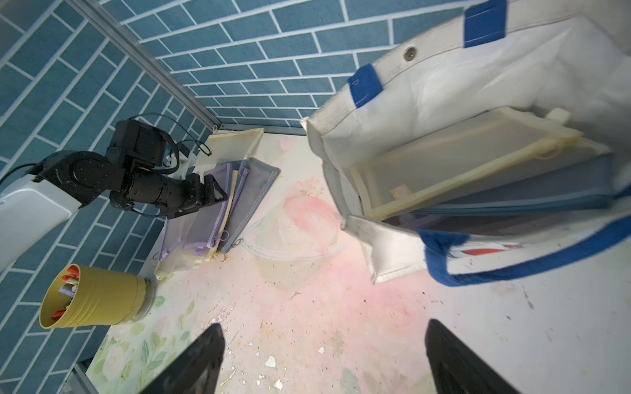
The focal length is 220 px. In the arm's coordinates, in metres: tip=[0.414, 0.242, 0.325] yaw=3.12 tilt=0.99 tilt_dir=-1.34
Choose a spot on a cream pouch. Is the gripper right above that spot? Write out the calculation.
Cream pouch: at (460, 160)
Where the gripper would land: (388, 328)
Offset right in the image ≈ 0.124 m
Offset up in the image ≈ 0.176 m
Image right, in the arm's axes = (cos(yaw), sin(yaw)) = (cos(3.12), sin(3.12)) = (-1.000, 0.022)
Image up, in the arm's axes = (-sin(yaw), cos(yaw)) = (-0.022, -1.000)
Move = offset right · image right + offset up · image up = 0.124 · (-1.000, 0.022) + 0.176 · (-0.022, -1.000) = (-0.128, -0.173) m
New position = tip + move = (0.414, 0.242) + (-0.128, -0.173) = (0.286, 0.069) m
Distance to move = √((-0.128)² + (-0.173)²) = 0.215 m
Lined up (within 0.02 m)? 0.215 ≥ 0.02, so no
